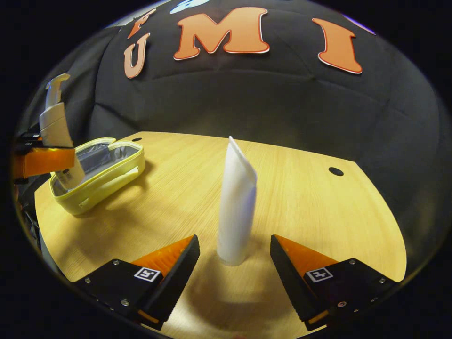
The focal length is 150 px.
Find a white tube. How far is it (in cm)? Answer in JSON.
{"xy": [239, 180], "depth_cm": 10.5}
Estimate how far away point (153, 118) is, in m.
0.597
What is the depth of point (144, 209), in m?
0.232
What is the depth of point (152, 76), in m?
0.442
